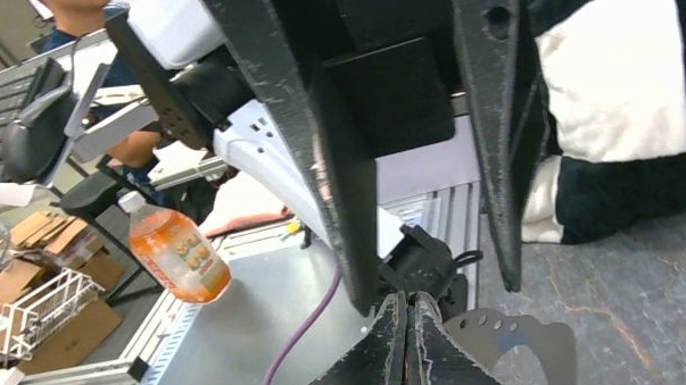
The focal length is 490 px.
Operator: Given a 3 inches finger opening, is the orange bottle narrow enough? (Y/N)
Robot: N
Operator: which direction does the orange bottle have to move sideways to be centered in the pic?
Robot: right
